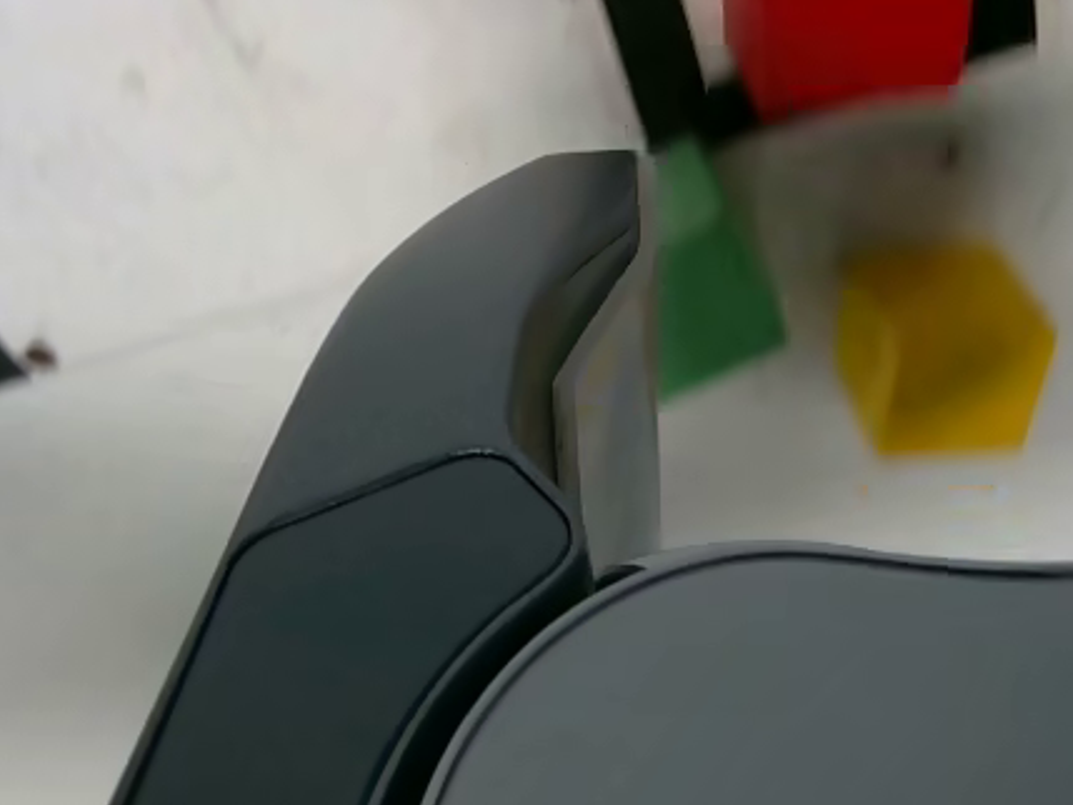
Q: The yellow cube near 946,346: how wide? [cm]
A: Probably around 5.4 cm.
